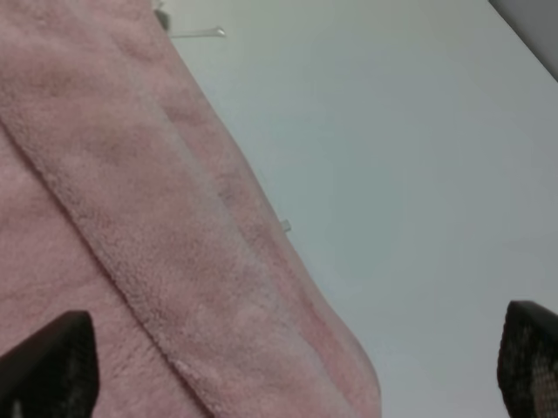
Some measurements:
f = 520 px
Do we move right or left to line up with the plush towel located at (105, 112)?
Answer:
left
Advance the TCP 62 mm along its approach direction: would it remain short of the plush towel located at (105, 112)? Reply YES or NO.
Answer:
YES
